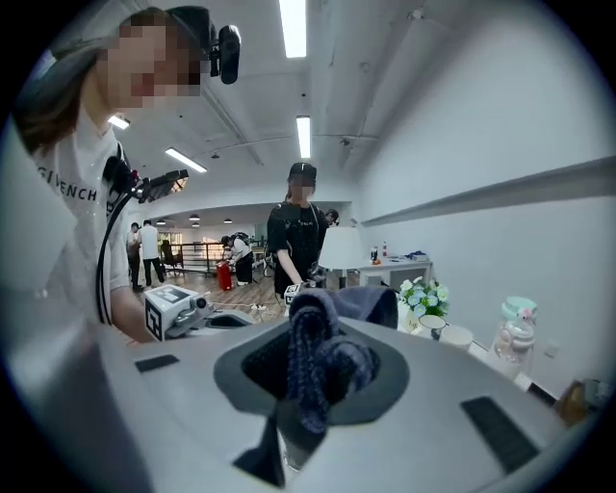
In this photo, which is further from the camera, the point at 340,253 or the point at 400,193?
the point at 400,193

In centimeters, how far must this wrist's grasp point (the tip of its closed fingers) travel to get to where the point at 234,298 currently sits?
297.8

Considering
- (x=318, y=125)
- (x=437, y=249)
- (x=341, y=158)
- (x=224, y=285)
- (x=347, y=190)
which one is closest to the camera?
(x=437, y=249)

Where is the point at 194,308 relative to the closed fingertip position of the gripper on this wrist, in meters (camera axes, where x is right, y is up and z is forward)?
(-0.177, -0.048, 0.073)

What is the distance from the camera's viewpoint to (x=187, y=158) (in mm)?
2349

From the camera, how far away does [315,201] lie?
419.3cm

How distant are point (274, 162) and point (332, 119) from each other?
2400 millimetres

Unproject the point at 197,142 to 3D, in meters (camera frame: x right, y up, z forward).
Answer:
(-2.868, 2.532, 2.618)

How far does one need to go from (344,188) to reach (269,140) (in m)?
2.44

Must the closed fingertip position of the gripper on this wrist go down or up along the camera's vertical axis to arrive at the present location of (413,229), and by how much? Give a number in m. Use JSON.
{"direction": "up", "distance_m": 0.277}

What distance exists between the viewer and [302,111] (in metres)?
2.22

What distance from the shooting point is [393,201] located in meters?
2.34

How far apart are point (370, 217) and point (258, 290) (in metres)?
3.12

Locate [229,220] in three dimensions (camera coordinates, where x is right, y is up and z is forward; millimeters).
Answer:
(-2955, 825, 4726)

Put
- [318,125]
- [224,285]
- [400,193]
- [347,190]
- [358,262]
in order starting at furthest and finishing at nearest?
1. [347,190]
2. [224,285]
3. [318,125]
4. [400,193]
5. [358,262]

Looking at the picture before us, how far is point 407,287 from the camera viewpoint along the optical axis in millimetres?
408

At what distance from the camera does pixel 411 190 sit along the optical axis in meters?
1.81

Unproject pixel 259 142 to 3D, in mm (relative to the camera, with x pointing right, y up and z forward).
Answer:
(-1285, 2474, 2973)

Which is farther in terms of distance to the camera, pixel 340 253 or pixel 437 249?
pixel 437 249

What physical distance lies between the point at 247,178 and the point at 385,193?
3999 mm

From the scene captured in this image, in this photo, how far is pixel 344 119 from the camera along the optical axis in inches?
90.17

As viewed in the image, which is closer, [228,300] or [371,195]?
[228,300]

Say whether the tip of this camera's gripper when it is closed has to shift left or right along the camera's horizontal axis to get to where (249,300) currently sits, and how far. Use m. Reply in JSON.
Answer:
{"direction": "left", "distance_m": 1.125}

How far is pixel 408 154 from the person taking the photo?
5.616 ft

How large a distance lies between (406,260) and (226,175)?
5.29m

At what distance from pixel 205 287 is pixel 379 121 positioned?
5041 mm

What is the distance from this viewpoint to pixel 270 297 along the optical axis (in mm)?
2592
